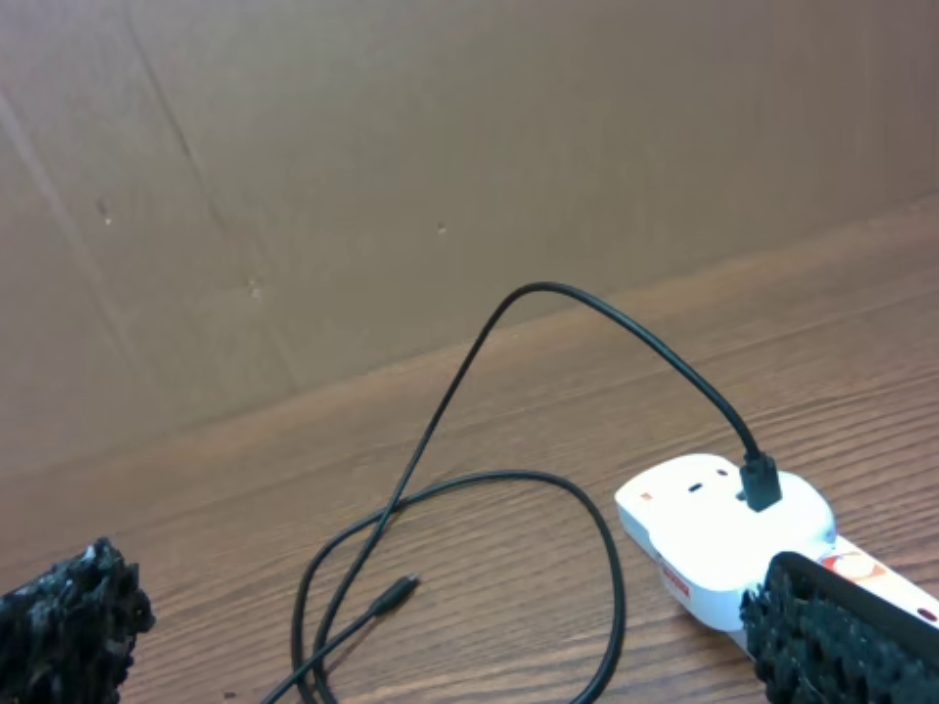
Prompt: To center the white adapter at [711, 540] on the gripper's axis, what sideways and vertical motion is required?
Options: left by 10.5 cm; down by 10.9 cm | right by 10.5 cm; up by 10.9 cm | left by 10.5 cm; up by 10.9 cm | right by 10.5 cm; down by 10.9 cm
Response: right by 10.5 cm; down by 10.9 cm

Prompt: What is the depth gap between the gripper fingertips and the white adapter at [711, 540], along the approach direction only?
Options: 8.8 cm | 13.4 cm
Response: 13.4 cm

